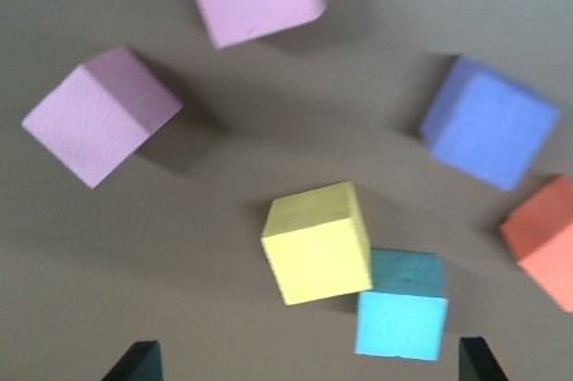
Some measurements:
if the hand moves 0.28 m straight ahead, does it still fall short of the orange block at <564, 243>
No.
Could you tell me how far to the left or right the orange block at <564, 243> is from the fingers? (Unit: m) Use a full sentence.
Relative to the jaws, the side-to-side position of the orange block at <564, 243> is 0.160 m right.
